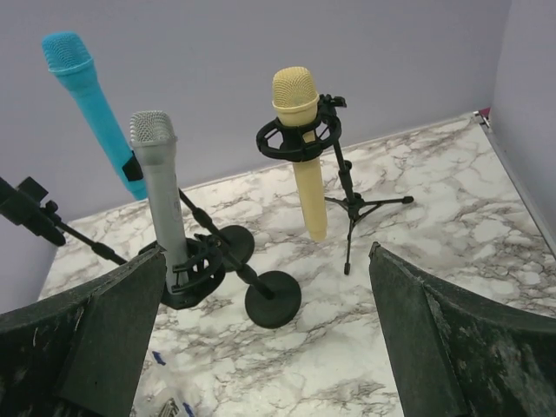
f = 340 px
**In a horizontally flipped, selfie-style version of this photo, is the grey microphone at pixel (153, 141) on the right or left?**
Right.

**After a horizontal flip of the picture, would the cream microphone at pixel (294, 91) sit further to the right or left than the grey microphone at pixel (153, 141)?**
Left.

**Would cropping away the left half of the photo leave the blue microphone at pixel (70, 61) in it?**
No.

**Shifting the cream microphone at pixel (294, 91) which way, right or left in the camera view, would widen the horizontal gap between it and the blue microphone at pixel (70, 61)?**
Right.

